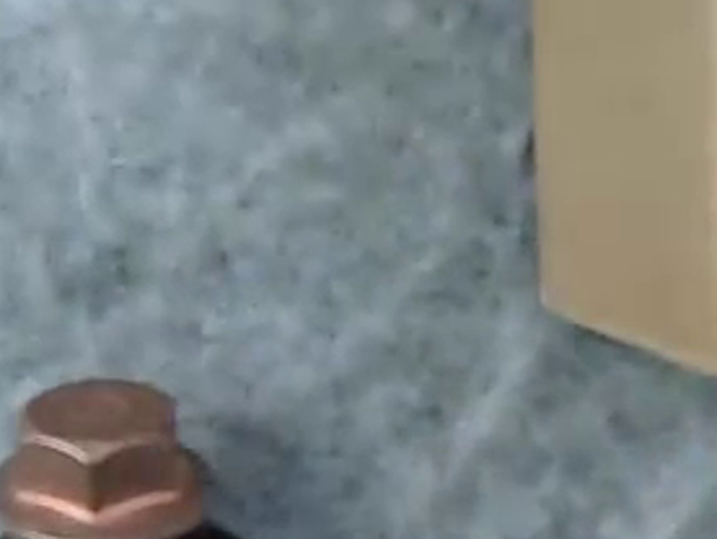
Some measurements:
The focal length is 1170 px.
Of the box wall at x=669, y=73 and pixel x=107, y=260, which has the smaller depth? The box wall at x=669, y=73
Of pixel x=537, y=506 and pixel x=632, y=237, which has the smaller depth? Pixel x=632, y=237
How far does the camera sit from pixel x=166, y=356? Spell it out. Twelve centimetres
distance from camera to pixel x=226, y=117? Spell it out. Twelve centimetres
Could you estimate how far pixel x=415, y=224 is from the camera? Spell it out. Twelve centimetres
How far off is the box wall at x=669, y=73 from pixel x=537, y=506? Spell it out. Five centimetres
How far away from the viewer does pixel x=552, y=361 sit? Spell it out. Thirteen centimetres
